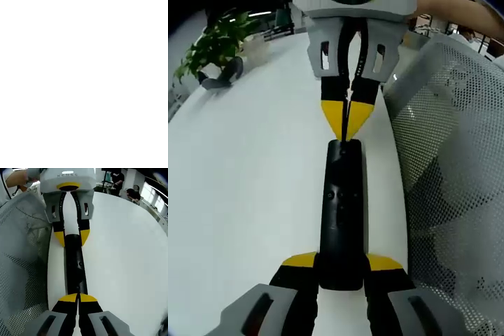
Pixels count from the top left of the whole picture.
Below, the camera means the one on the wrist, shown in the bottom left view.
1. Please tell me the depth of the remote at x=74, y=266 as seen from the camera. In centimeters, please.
The distance between the lens and the remote at x=74, y=266 is 15.3cm.
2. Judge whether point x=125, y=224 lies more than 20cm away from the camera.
yes
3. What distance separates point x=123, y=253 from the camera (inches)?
Looking through the camera, point x=123, y=253 is about 7.6in away.
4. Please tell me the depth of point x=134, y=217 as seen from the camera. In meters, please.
The estimated depth of point x=134, y=217 from the camera is 0.347m.
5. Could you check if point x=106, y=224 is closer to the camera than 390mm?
yes
